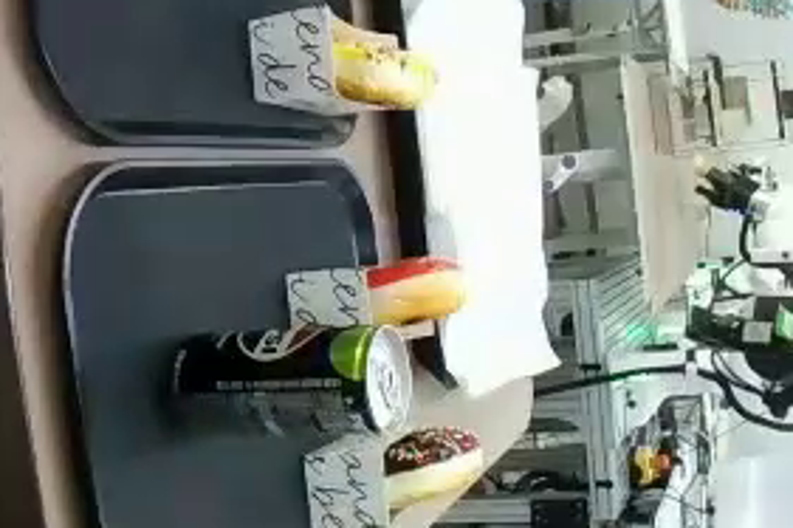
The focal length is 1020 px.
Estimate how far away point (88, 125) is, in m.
0.448
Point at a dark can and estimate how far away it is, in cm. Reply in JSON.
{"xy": [292, 382], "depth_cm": 47.0}
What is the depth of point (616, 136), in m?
2.237
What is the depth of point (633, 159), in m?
2.195
